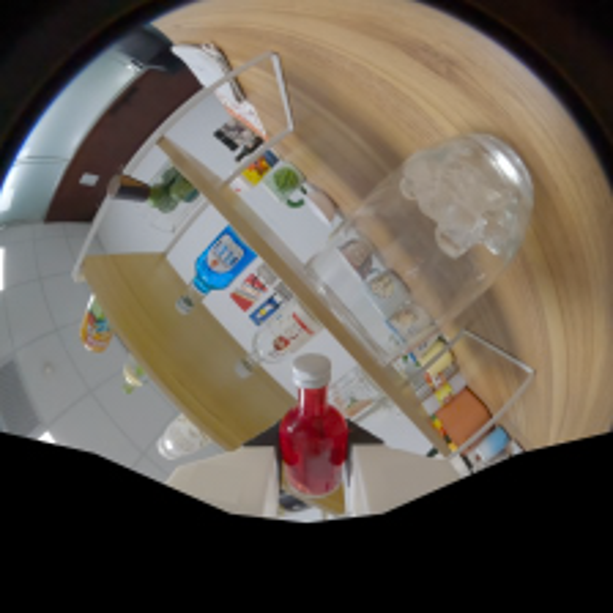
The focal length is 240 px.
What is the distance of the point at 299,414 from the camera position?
100 millimetres

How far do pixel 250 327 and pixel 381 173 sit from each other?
6.524ft

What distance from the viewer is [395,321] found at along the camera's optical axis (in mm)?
82

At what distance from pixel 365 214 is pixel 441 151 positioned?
1.99 inches

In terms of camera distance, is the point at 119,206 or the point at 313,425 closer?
the point at 313,425

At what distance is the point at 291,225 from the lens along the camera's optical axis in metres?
1.91

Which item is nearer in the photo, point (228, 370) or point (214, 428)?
point (214, 428)

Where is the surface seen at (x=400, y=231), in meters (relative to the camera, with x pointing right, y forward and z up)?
(0.033, 0.077, 0.027)

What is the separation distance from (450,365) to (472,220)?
68.8 centimetres

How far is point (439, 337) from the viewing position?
59.3cm

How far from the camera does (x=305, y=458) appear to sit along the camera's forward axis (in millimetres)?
98

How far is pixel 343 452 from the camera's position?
0.10 meters

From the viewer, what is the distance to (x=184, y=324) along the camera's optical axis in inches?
11.83

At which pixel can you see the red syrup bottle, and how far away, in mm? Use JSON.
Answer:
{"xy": [313, 441], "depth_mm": 96}

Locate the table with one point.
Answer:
(343, 83)

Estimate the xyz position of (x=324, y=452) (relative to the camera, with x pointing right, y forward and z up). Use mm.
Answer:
(8, 97, -68)

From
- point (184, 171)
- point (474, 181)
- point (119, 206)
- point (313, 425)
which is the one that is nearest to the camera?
point (474, 181)

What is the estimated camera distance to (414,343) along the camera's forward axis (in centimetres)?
9.1

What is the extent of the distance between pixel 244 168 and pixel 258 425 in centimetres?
38.6
